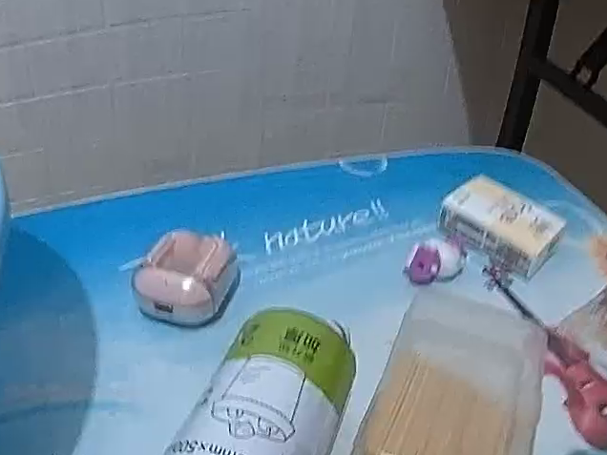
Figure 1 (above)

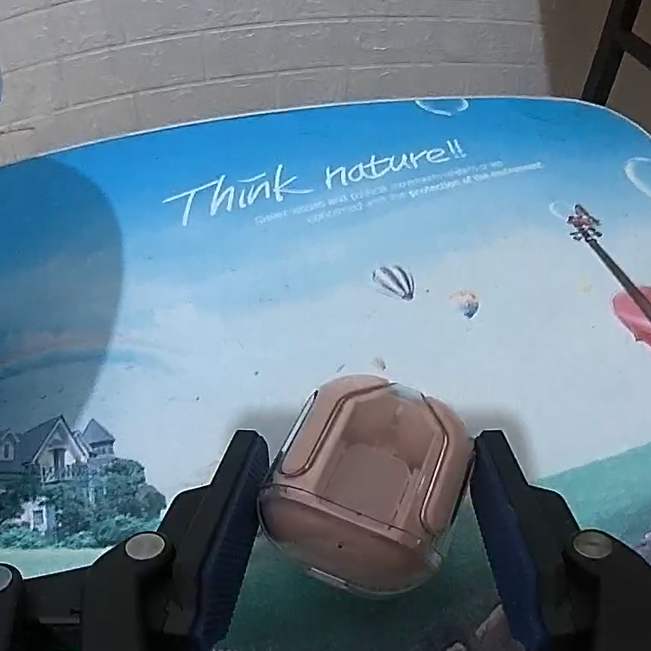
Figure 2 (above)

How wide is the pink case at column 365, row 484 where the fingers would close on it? Approximately 3.7 centimetres.
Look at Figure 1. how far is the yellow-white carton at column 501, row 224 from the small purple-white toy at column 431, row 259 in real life Straight line: 5.4 centimetres.
